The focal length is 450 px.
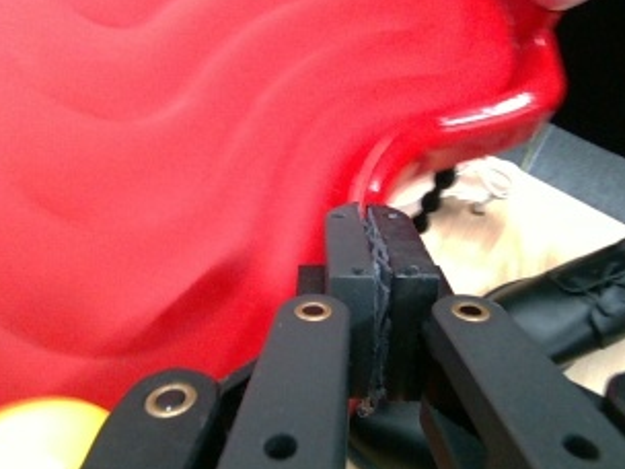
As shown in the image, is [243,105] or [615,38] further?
[615,38]

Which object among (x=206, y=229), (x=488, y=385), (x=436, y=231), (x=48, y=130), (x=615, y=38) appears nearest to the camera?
(x=488, y=385)

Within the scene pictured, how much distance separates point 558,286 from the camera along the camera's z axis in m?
0.43

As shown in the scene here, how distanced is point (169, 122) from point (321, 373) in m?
0.10

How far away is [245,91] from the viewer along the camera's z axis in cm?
14.6

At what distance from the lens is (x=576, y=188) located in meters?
1.52

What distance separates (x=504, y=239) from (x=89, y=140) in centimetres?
51.0

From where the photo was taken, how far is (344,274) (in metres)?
0.08

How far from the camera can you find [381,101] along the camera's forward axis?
0.17 meters

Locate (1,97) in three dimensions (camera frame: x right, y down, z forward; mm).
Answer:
(-76, -33, 109)

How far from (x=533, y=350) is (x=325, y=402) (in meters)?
0.03

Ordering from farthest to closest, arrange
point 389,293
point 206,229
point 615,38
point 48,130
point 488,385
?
1. point 615,38
2. point 206,229
3. point 48,130
4. point 389,293
5. point 488,385

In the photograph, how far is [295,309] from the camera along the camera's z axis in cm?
7.5

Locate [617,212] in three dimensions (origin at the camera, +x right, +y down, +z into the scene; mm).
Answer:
(1029, -72, 1477)

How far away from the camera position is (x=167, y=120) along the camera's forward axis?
0.435 ft

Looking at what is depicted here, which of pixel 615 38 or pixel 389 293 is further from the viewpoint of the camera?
pixel 615 38

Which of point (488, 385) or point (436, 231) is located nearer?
point (488, 385)

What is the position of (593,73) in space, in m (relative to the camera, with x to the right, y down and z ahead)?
(0.767, -0.441, 1.199)

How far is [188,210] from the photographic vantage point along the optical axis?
5.31 inches

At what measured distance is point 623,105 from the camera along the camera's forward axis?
4.001ft

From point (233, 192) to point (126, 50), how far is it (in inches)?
1.96

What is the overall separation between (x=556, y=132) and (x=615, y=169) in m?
0.25
